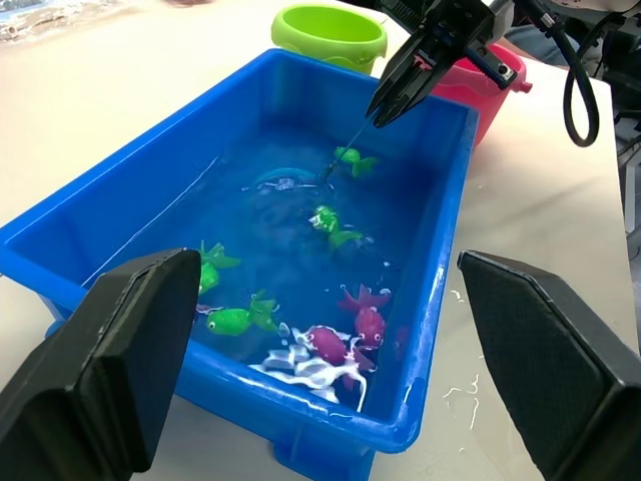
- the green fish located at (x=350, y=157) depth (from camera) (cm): 36
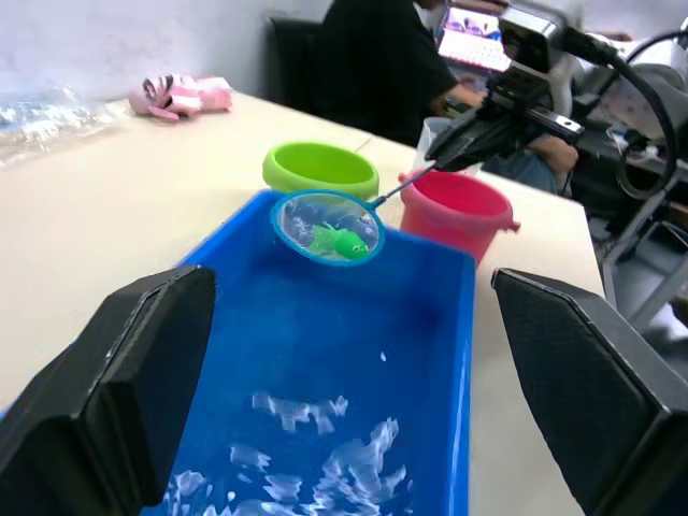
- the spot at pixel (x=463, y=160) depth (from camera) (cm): 33
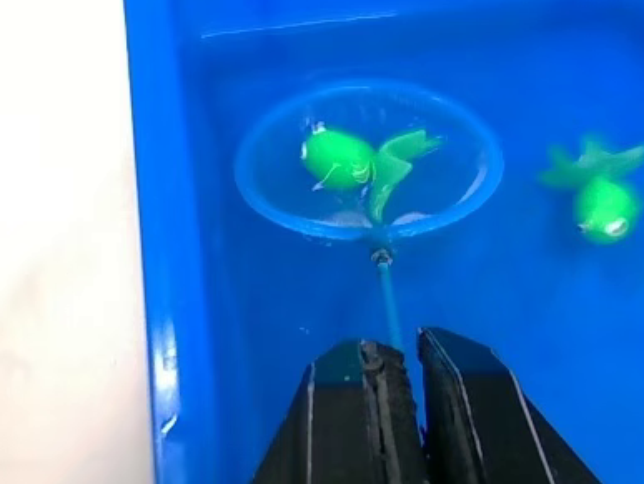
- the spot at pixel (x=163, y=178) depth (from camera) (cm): 13
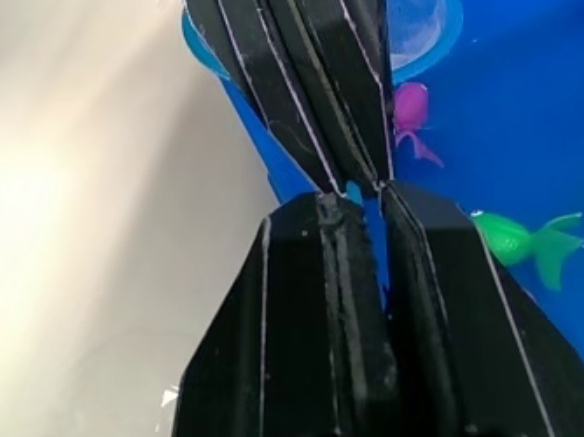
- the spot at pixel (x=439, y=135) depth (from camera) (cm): 27
